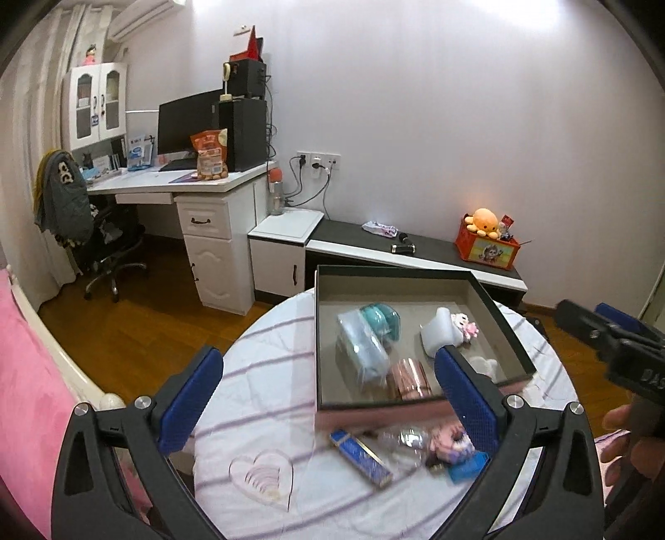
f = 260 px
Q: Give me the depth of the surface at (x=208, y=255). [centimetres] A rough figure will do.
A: I'd say 116 cm.
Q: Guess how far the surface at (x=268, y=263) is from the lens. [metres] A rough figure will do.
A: Roughly 1.29 m from the viewpoint.
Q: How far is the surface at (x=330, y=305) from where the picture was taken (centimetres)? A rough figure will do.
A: Its depth is about 40 cm.
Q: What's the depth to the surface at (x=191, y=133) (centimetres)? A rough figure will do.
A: The depth is 119 cm.
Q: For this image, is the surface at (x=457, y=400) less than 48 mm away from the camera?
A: No
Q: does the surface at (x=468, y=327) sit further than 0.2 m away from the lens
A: Yes
